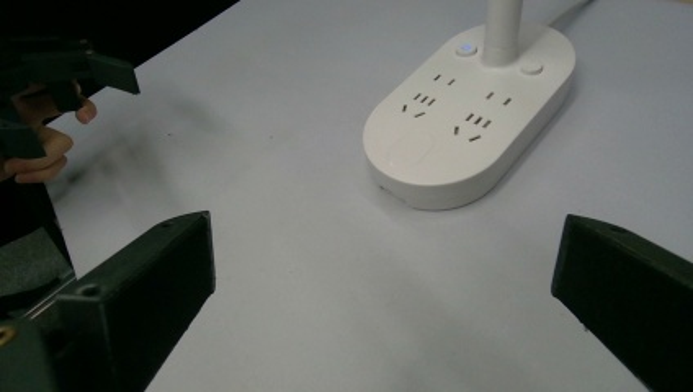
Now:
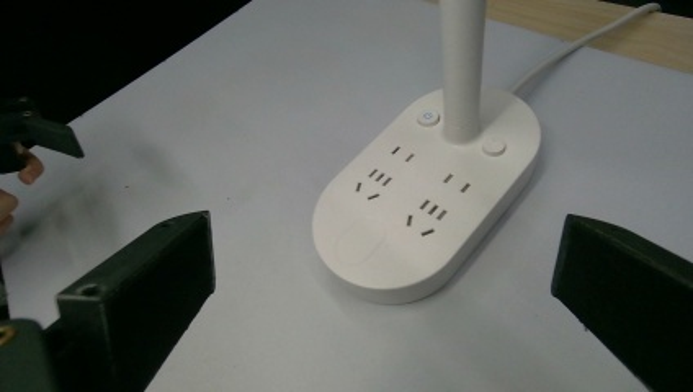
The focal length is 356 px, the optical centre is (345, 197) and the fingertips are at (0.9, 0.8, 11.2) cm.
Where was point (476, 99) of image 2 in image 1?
[516, 26]
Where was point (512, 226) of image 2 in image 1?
[551, 139]
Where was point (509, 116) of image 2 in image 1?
[544, 43]
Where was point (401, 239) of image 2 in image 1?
[449, 145]
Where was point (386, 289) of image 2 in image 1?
[438, 185]
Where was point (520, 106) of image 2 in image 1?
[555, 35]
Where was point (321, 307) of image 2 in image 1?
[370, 218]
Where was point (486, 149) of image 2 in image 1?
[524, 69]
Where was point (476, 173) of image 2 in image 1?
[516, 90]
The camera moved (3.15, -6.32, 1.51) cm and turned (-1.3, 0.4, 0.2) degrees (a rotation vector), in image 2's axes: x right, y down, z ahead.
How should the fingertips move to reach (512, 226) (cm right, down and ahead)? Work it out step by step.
Match in image 1: (551, 139)
Lens distortion: small
Corrected for the turn = (551, 139) rotated by (1.3, -0.4, -0.2) degrees = (548, 130)
Disparity in y = 130 - 226 = -96 px
Pixels from centre = 130 - 197 = -67 px
Depth = (focal length * move down - pixels from centre * move ahead) / disparity = (356 * (-6.32) - (-67) * 1.51) / (-96) = (-2249.92 - (-101.17)) / (-96) = -2148.75 / (-96) = 22.4 cm
Right of the camera = (x - centre x) * depth / focal length = (512 - 345) * 22.4 / 356 = 10.5 cm
Down from the camera = (y - centre y) * depth / focal length = (226 - 197) * 22.4 / 356 = 1.8 cm
Offset = (right, down, depth) - fingertips = (10.5, 1.8, 22.4) - (0.9, 0.8, 11.2) = (9.6, 1.0, 11.2) cm
Between the fingers? no
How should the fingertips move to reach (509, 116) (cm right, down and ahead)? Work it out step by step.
Match in image 1: (544, 43)
Lens distortion: small
Corrected for the turn = (544, 43) rotated by (1.3, -0.4, -0.2) degrees = (542, 33)
Disparity in y = 33 - 116 = -83 px
Pixels from centre = 33 - 197 = -164 px
Depth = (focal length * move down - pixels from centre * move ahead) / disparity = (356 * (-6.32) - (-164) * 1.51) / (-83) = (-2249.92 - (-247.64)) / (-83) = -2002.28 / (-83) = 24.1 cm
Right of the camera = (x - centre x) * depth / focal length = (509 - 345) * 24.1 / 356 = 11.1 cm
Down from the camera = (y - centre y) * depth / focal length = (116 - 197) * 24.1 / 356 = -5.5 cm
Offset = (right, down, depth) - fingertips = (11.1, -5.5, 24.1) - (0.9, 0.8, 11.2) = (10.2, -6.3, 12.9) cm
Between the fingers? no
